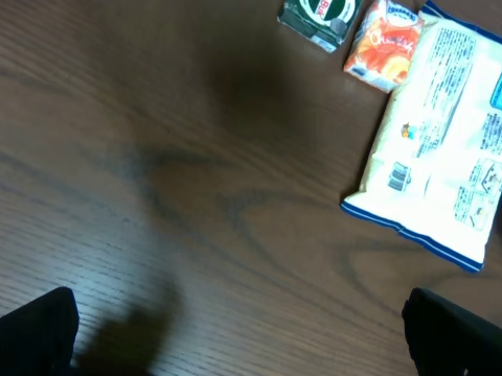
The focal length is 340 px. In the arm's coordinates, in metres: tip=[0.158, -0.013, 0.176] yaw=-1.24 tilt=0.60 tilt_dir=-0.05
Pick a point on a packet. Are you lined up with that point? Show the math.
Packet: at (387, 36)
Spot straight below the gripper: (178, 249)
Gap right in the picture ≈ 0.177 m
Gap up in the picture ≈ 0.192 m
Picture right, in the arm's axes = (cos(yaw), sin(yaw)) = (cos(-1.24), sin(-1.24)) = (0.325, -0.946)
Picture up, in the arm's axes = (-sin(yaw), cos(yaw)) = (0.946, 0.325)
Move = gap right × picture right + gap up × picture up = 0.177 × (0.325, -0.946) + 0.192 × (0.946, 0.325) = (0.239, -0.105) m
Goal = tip + move = (0.158, -0.013) + (0.239, -0.105) = (0.397, -0.118) m
Distance to move = √(0.239² + (-0.105)²) = 0.261 m
Lined up (within 0.02 m)? 0.261 ≥ 0.02, so no
